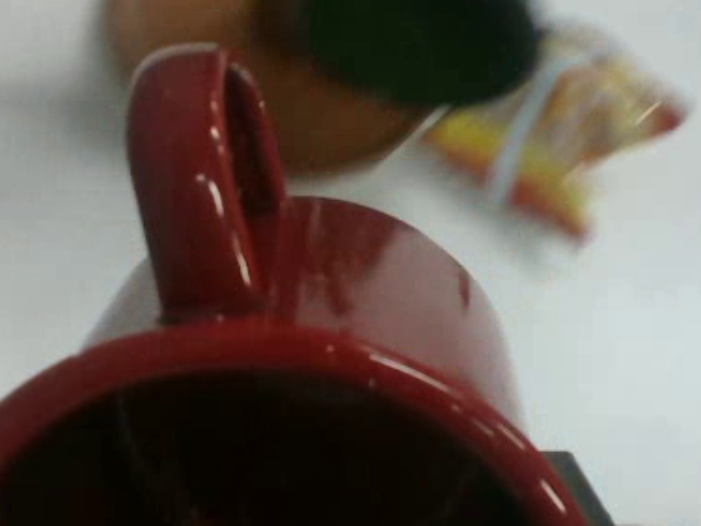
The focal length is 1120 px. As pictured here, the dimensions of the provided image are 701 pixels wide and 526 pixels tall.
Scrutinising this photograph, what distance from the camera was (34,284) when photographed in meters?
0.449

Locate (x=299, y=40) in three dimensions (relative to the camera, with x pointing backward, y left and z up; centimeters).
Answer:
(-41.6, 1.9, 8.1)

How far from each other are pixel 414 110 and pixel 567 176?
70 millimetres

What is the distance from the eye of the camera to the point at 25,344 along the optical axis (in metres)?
0.441

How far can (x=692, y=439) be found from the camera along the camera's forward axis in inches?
17.80

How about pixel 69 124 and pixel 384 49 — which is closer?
pixel 384 49

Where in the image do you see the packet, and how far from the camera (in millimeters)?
(563, 133), 461 millimeters

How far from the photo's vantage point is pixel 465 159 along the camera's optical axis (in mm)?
473

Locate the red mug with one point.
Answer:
(284, 420)

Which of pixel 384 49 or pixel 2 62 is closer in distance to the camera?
pixel 384 49

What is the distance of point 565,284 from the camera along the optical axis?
0.472 meters

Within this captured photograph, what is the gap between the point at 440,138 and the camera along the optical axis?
47.5cm

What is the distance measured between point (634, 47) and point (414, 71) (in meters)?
0.143

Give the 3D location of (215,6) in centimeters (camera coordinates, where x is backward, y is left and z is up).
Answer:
(-49.2, 5.8, 11.1)

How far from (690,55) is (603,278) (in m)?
0.119

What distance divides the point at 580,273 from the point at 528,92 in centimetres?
7.9

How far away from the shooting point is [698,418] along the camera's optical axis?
1.494 feet

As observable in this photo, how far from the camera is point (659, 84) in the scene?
510 millimetres
